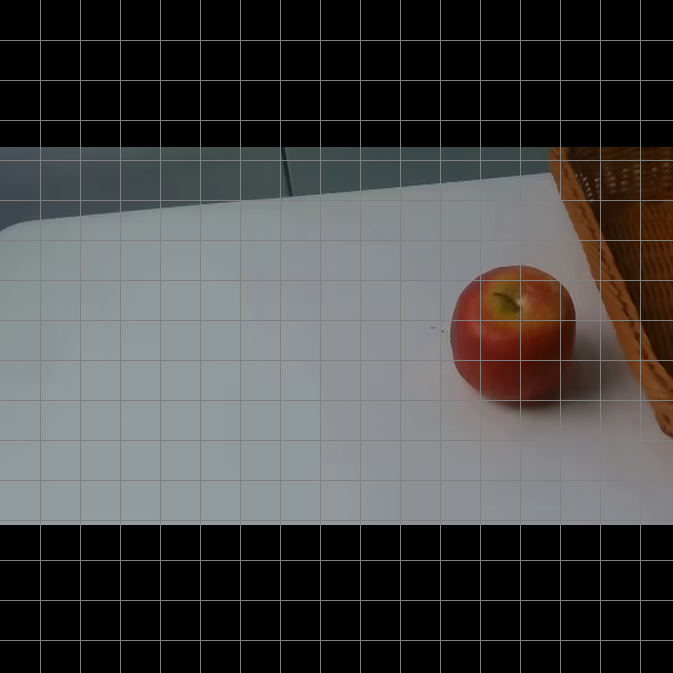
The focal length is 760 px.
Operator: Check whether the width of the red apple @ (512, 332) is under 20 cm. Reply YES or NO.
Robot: YES
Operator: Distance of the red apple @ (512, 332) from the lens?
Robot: Approx. 45.5 cm
